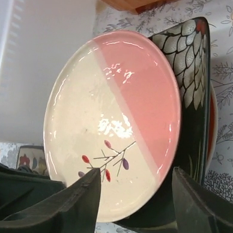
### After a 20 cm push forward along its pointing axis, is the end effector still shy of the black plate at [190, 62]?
no

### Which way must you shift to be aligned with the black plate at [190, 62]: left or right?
right

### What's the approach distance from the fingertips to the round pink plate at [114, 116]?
96 mm

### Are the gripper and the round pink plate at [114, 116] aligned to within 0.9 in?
no

